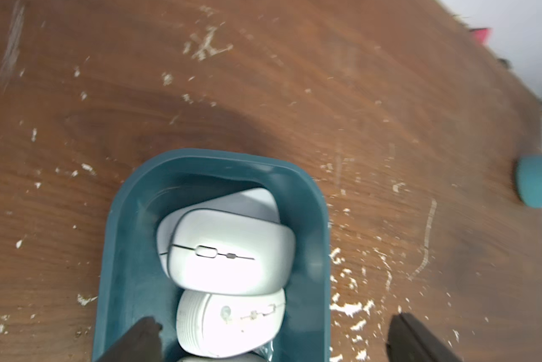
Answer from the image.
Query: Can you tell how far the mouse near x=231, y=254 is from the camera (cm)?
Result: 21.4 centimetres
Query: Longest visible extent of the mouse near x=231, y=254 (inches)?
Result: 3.9 inches
